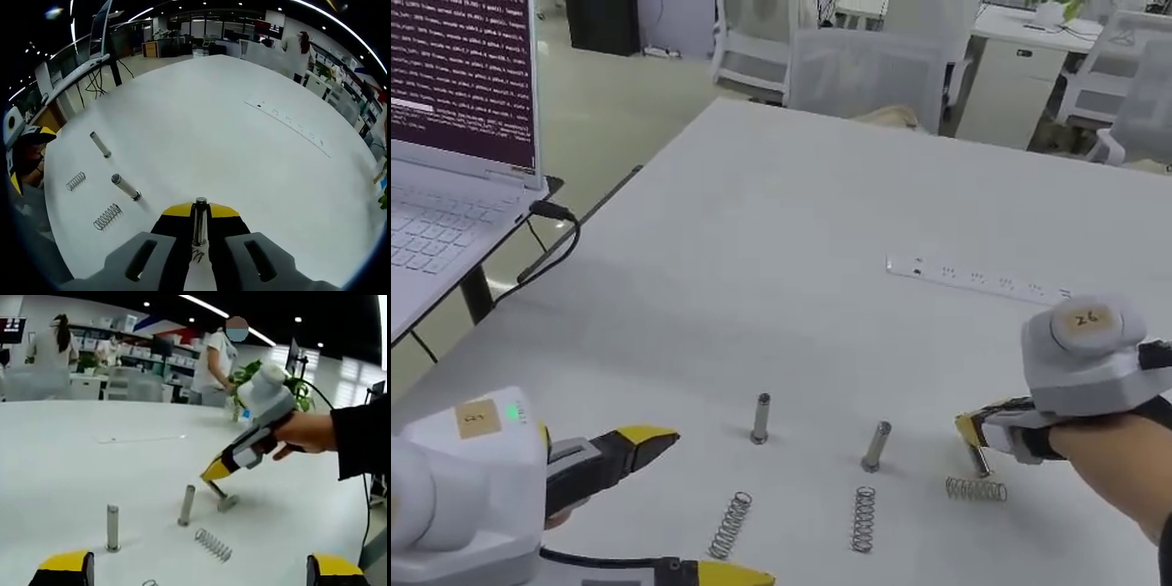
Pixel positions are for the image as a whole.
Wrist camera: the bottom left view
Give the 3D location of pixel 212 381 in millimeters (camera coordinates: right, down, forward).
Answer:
(149, -464, 1704)

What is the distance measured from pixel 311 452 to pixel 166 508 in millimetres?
237

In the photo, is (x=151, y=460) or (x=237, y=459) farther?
(x=151, y=460)

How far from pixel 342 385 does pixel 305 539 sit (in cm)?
546.6

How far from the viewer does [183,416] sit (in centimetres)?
108.1

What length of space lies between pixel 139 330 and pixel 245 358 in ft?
10.335

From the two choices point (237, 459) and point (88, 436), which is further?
point (88, 436)

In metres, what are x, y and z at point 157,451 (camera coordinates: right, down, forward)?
(-0.089, 0.026, 0.555)

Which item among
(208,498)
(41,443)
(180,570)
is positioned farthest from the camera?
(41,443)

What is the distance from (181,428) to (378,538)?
71.1cm

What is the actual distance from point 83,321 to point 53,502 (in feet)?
18.960

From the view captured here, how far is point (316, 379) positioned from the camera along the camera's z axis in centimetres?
482.7

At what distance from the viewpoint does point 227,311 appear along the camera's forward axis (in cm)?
478.8

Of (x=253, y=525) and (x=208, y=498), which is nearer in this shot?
(x=253, y=525)

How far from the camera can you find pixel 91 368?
10.665 ft

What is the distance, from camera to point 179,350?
20.119 feet

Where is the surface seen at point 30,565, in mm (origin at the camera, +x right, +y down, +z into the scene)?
(-171, 124, 157)

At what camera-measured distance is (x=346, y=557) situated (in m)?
0.254

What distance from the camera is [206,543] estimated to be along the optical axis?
0.264 metres

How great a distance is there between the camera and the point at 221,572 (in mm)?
218

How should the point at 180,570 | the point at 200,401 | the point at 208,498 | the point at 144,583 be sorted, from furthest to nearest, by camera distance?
the point at 200,401 → the point at 208,498 → the point at 180,570 → the point at 144,583

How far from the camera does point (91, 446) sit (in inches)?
19.35

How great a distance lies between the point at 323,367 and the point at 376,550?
224.40 inches
